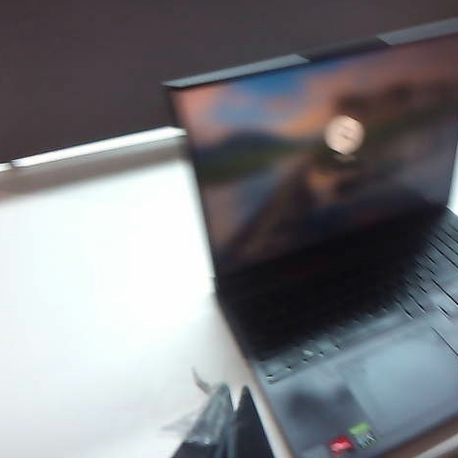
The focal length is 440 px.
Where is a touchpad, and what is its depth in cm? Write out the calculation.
Pixel: (400, 382)
Endpoints: (392, 344), (430, 412)
Apparent size = sqrt((430 - 392)**2 + (412 - 344)**2) = 78 px
Real size ~ 7.4 cm
Distance from the camera = focal length * real size / apparent size = 440 * 7.4 / 78 = 41.7 cm
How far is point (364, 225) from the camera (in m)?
0.579
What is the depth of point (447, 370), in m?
0.439
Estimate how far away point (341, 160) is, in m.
0.502
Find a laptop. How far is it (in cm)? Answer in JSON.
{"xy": [380, 319], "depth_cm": 49.0}
